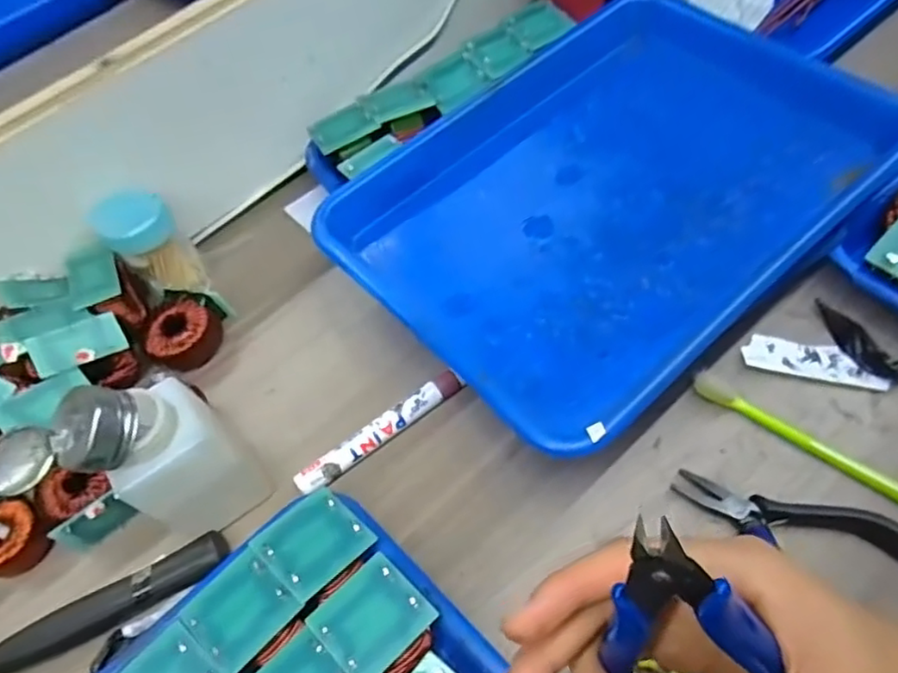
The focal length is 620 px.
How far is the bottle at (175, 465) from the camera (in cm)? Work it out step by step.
Edge pixels: (67, 394), (259, 504)
Physical size ≈ 11.8 cm
Size in pixels = √((259 − 67)² + (504 − 394)²) = 221 px
Depth = focal length × physical size / size in pixels = 620 × 11.8 / 221 = 33.1 cm
